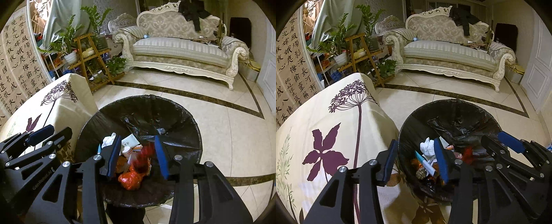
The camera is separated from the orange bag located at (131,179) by 19.2cm.
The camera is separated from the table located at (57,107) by 19.8cm.
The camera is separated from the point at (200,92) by 109.7cm.
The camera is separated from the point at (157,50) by 115.8cm.
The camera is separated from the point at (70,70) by 120.4cm.
